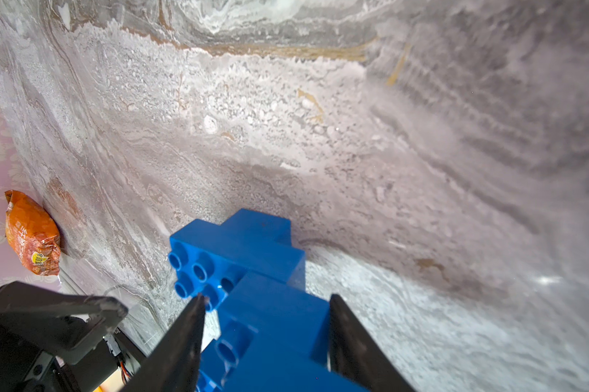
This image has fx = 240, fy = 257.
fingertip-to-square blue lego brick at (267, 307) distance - 2 cm
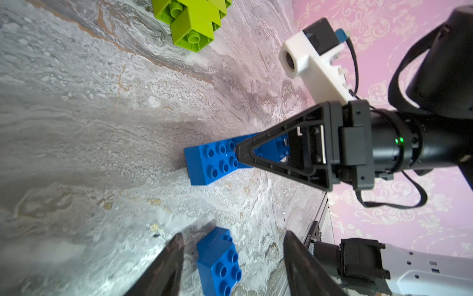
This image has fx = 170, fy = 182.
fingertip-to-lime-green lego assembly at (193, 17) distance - 18 cm
